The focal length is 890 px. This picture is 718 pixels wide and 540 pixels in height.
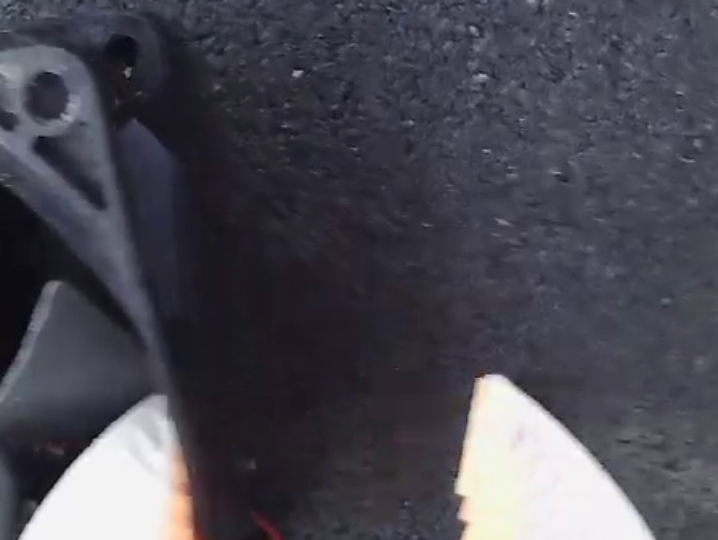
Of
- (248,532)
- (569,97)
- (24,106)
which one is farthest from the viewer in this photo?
(248,532)

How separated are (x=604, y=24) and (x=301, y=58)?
1.42 inches

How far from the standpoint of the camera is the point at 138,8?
10.2cm

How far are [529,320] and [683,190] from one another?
26mm

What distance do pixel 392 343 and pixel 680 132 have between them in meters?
0.04

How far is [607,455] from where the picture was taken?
0.12 metres

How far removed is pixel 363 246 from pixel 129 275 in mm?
33

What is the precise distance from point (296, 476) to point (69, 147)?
62 millimetres

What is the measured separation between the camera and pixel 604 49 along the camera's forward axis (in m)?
0.10

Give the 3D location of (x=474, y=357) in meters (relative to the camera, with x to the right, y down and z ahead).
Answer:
(0.015, 0.011, 0.113)

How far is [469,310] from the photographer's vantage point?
11.0 centimetres

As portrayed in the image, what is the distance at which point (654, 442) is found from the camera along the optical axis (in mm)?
114

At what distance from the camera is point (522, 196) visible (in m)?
0.10

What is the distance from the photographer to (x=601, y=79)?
0.321 ft

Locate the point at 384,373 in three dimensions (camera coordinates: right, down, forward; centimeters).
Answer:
(0.3, 1.3, 11.5)

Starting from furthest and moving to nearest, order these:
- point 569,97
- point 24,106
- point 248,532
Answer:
point 248,532
point 569,97
point 24,106

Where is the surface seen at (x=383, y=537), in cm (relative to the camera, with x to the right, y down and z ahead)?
(0.4, 3.9, 12.5)

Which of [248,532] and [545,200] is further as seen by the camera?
[248,532]

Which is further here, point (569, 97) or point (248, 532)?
point (248, 532)

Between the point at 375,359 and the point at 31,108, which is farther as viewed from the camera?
the point at 375,359

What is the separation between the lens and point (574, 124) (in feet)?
0.33

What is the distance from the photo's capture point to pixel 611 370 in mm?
111

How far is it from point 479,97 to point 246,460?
6.0 centimetres
